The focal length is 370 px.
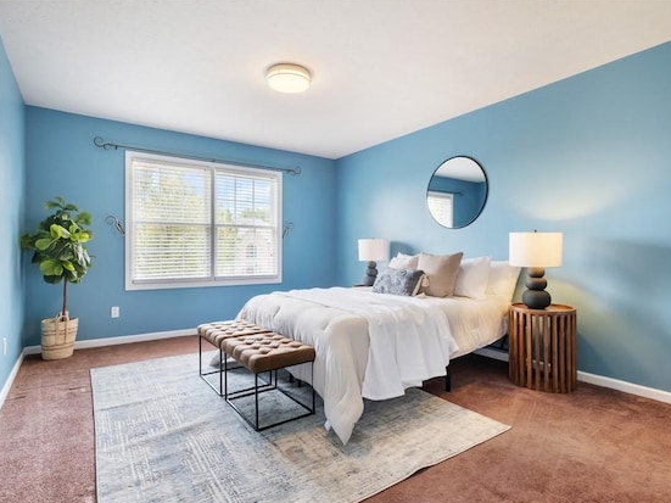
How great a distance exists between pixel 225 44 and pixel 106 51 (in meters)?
0.92

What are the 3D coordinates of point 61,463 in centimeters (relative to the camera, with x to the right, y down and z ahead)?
(-139, 108, 185)

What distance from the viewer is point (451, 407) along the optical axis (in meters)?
2.57

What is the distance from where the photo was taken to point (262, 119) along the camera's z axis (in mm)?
4183

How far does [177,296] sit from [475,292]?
348cm

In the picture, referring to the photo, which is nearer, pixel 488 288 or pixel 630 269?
pixel 630 269

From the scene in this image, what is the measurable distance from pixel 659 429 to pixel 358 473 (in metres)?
1.93

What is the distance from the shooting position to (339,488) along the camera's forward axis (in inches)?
65.7

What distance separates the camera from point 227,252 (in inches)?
196

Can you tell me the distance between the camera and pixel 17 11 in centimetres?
230

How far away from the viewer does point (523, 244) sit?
9.49 feet

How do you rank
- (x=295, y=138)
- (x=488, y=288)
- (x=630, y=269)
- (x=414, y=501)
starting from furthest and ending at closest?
(x=295, y=138) → (x=488, y=288) → (x=630, y=269) → (x=414, y=501)

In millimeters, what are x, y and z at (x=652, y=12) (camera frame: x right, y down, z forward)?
(1989, -1500, 2346)

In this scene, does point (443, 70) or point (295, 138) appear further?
point (295, 138)

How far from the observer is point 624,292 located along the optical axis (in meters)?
2.89

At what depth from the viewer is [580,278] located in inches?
123

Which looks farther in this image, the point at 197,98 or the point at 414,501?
the point at 197,98

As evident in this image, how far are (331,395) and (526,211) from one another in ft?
8.53

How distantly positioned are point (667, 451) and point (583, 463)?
1.79ft

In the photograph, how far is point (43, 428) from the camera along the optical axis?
2.21m

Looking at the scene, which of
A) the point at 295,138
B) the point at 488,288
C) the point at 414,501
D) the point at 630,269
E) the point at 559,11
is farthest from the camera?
the point at 295,138

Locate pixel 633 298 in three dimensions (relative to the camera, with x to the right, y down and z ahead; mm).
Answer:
(2285, 364, 2844)

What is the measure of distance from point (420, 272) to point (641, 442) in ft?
5.98
